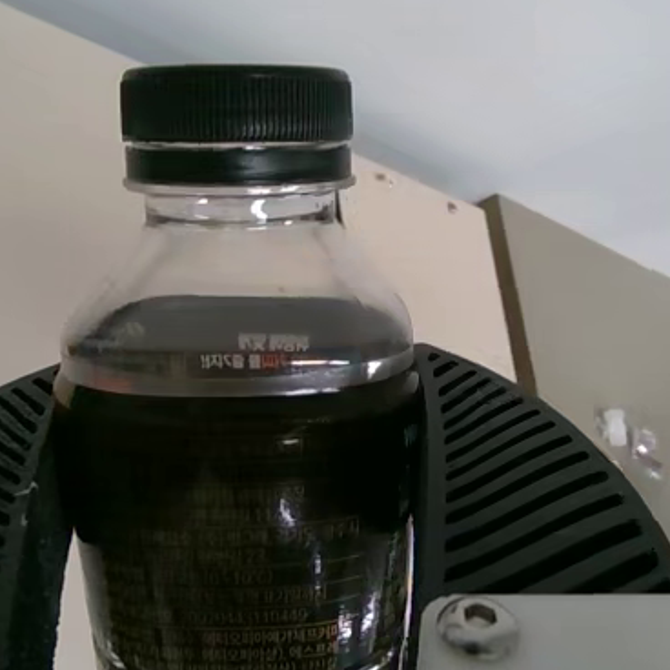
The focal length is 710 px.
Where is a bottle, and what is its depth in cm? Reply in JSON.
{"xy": [235, 385], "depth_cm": 9.9}
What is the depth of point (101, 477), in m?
0.104
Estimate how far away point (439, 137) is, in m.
0.839
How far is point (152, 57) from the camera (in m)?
0.662
